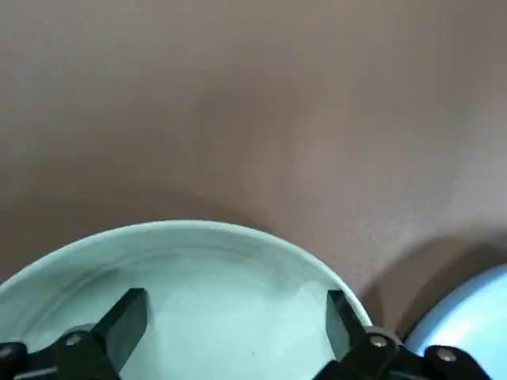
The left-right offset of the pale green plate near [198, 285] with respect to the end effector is 1.8 cm to the left.
